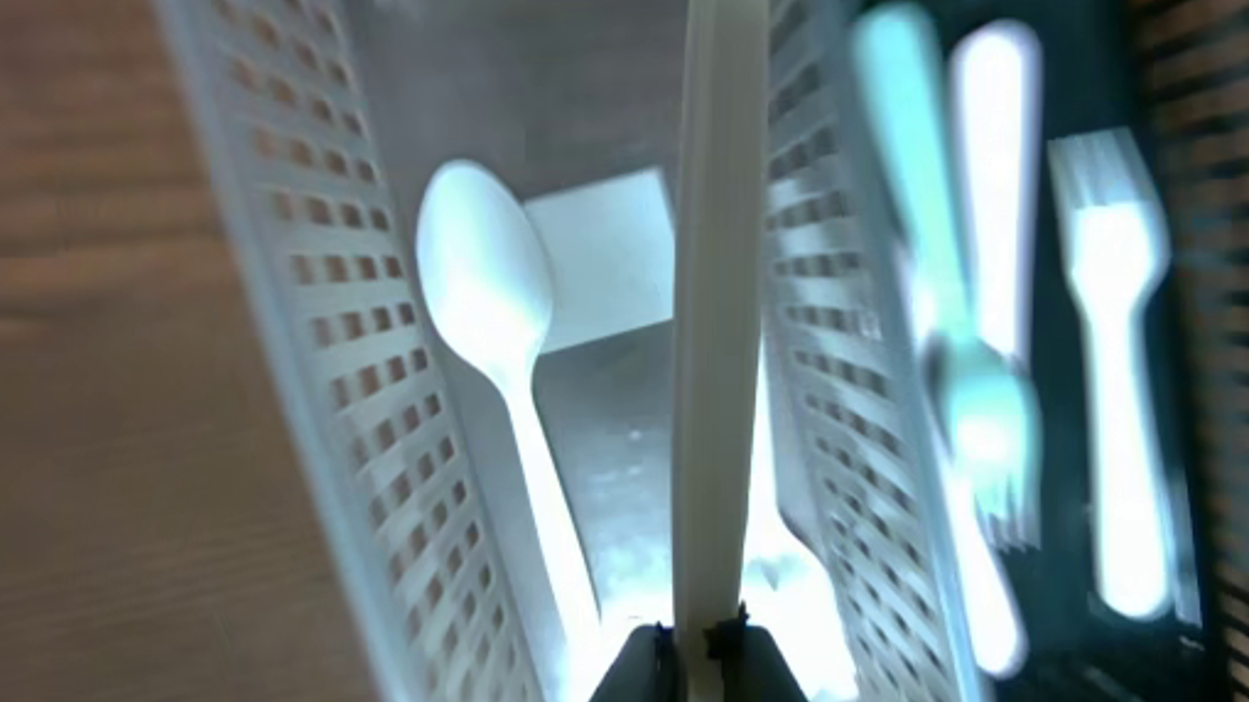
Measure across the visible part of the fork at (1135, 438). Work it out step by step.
Physical size ~ 16.2 cm
Endpoints: (1101, 134), (1155, 614)
Size in the image = sqrt((1155 - 1101)**2 + (614 - 134)**2) = 483 px
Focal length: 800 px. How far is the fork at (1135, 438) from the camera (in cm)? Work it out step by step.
Distance = focal length * physical size / size in the image = 800 * 16.2 / 483 = 26.8 cm
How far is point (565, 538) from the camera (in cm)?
25.0
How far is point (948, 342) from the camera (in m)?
0.241
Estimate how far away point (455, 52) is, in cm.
23.4
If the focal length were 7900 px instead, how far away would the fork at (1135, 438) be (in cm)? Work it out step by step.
Distance = focal length * physical size / size in the image = 7900 * 16.2 / 483 = 265.0 cm
